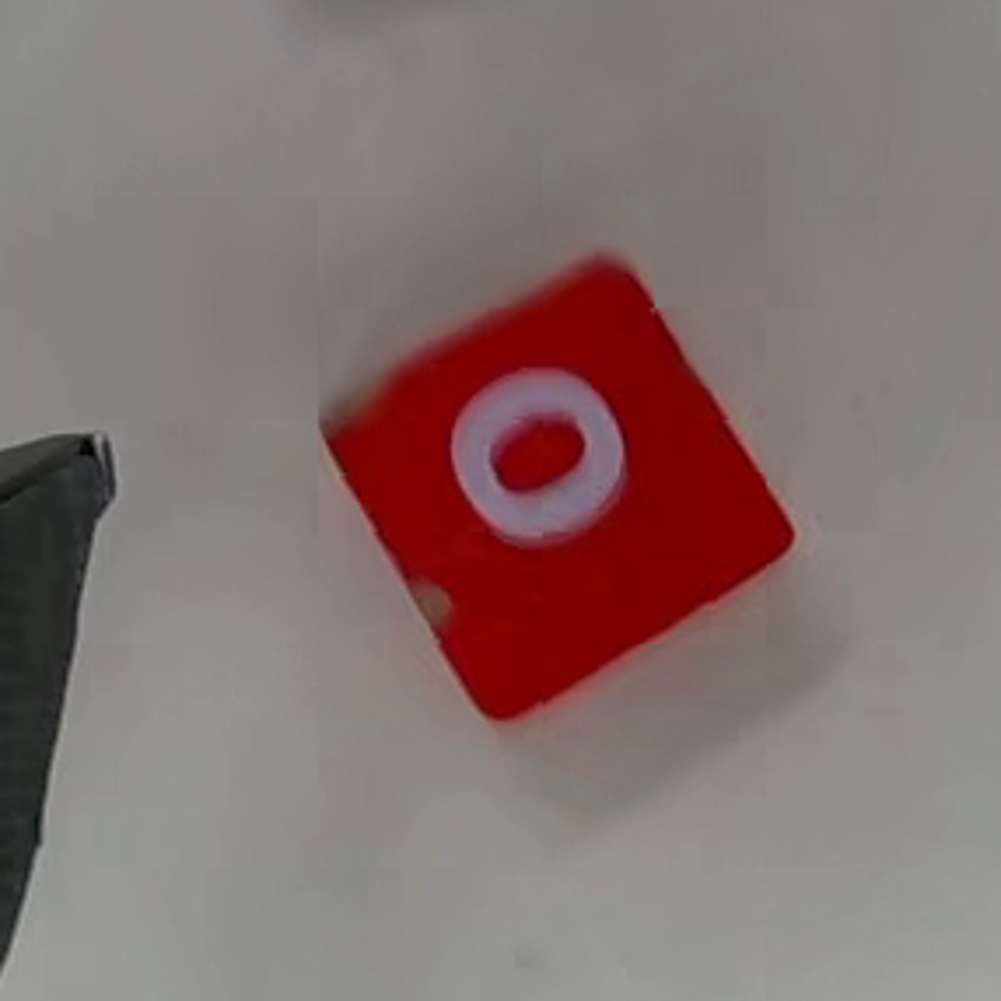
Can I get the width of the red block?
1.3 inches

